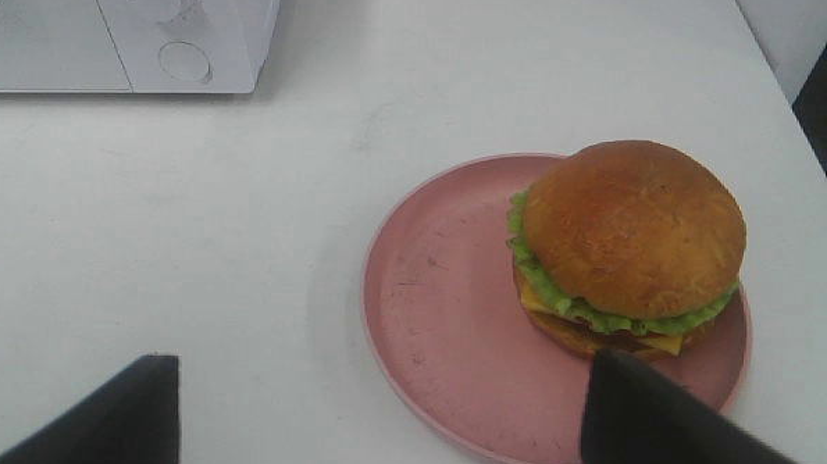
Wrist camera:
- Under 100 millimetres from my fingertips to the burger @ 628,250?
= no
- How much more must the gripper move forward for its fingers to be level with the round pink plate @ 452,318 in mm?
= 253
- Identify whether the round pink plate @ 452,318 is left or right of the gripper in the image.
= right
